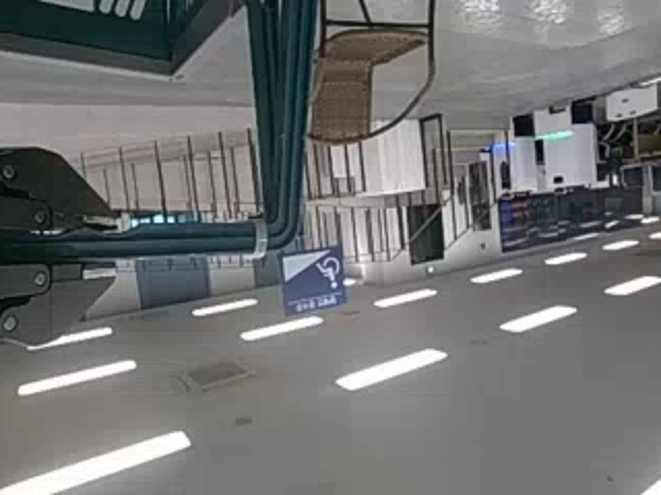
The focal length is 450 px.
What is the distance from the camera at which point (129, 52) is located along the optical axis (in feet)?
1.273

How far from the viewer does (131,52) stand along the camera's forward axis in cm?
38.9

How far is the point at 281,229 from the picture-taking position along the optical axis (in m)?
0.281

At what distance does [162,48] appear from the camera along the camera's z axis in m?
0.401

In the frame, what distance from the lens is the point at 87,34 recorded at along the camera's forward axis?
14.45 inches

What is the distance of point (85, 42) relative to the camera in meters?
0.367

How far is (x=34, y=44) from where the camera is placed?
342mm
